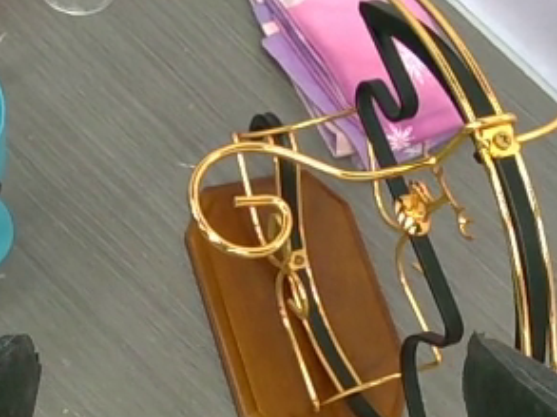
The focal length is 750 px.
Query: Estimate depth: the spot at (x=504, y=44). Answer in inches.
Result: Approximately 29.7 inches.
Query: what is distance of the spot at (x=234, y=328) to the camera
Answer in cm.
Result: About 53.6 centimetres.
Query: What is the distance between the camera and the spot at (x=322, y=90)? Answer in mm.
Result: Close to 643 millimetres.
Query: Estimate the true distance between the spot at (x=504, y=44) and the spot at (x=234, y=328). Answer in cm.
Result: Roughly 41.6 centimetres.
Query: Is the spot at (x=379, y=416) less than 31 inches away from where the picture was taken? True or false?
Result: true
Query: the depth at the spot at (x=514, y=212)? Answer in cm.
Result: About 30.6 centimetres.
